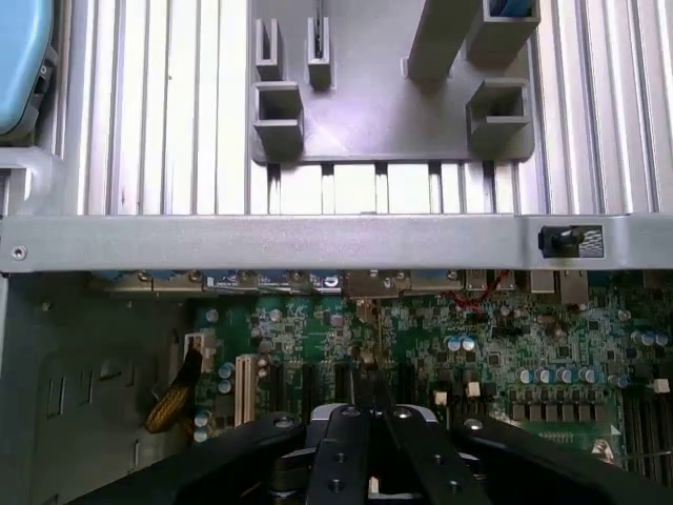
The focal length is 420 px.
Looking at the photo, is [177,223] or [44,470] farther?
[44,470]

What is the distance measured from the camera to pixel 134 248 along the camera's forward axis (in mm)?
122

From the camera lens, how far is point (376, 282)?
165 mm

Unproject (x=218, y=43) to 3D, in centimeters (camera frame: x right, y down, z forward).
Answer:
(-9.0, -16.3, 31.4)

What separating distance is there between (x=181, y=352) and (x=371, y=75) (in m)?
0.236

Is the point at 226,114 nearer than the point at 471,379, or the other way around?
the point at 471,379

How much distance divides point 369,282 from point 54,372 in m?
0.121

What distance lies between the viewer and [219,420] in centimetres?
26.2

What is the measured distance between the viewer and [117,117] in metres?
0.305

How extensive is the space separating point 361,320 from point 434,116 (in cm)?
15.8

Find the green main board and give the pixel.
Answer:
(526, 347)

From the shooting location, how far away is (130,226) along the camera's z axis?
12.3cm

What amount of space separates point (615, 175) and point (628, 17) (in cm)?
12.8

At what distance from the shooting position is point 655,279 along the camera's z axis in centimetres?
25.7

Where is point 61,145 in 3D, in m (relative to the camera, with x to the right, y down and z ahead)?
(-0.202, -0.082, 0.302)

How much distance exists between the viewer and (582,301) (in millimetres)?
241

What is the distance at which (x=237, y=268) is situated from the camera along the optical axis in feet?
0.402

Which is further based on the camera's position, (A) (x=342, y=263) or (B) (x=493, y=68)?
(B) (x=493, y=68)

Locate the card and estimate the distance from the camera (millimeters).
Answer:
[363,354], 267 millimeters
